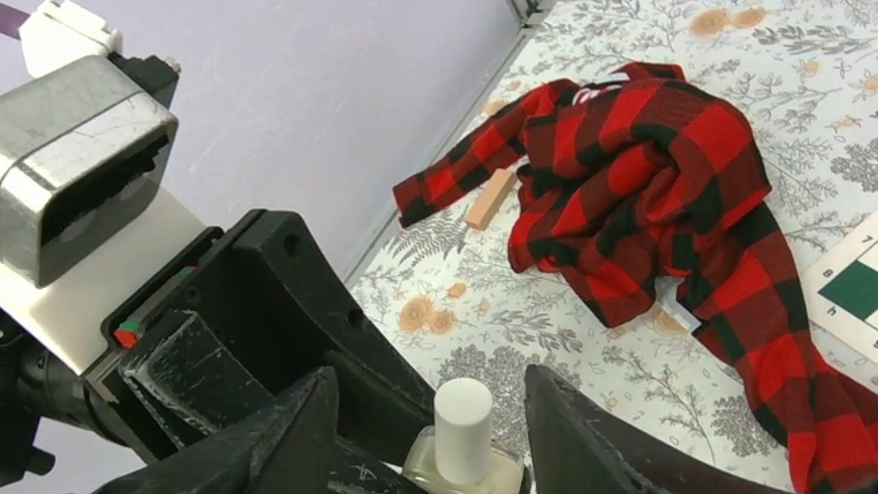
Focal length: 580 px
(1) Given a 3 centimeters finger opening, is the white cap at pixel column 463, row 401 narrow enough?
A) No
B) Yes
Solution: B
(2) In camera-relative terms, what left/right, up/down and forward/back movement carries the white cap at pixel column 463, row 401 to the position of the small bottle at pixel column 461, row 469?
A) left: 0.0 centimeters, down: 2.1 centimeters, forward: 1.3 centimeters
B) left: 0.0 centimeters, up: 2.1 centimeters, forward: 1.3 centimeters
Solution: A
